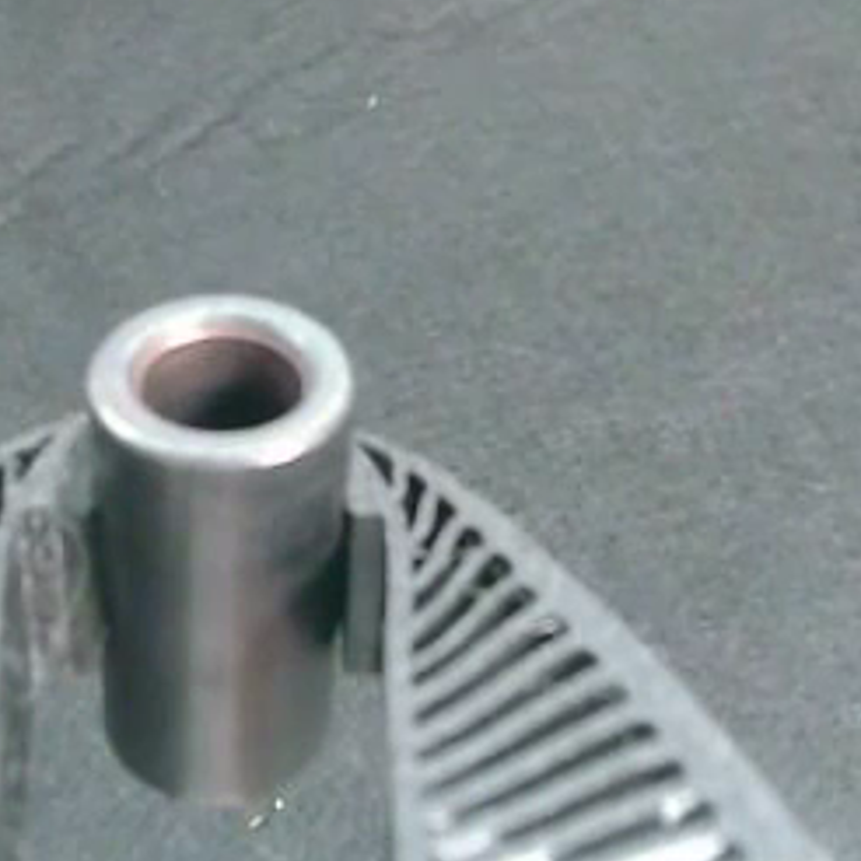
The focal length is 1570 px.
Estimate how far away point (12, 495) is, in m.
0.115
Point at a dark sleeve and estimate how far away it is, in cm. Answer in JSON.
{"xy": [211, 614], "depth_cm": 11.6}
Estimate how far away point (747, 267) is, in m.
0.291
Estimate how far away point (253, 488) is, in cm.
10.9
